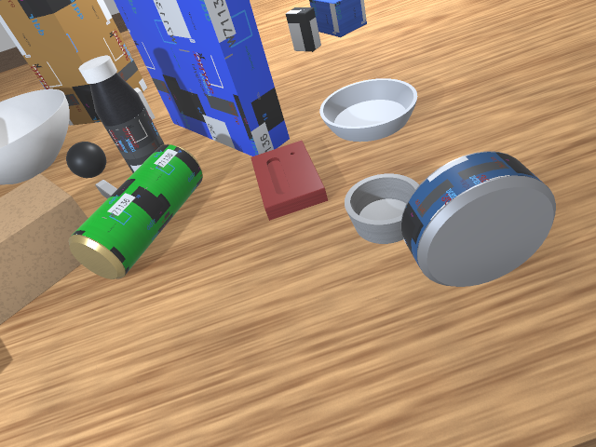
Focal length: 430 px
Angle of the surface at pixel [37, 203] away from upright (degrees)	90 deg
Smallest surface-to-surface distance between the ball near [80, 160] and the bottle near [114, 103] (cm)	5.2 centimeters
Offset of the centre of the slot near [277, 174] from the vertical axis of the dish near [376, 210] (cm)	11.4 centimeters
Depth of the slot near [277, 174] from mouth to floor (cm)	0.4 centimeters
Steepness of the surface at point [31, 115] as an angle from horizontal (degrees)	55 deg
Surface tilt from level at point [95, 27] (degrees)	90 deg
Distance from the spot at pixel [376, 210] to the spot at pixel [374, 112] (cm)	16.4 centimeters
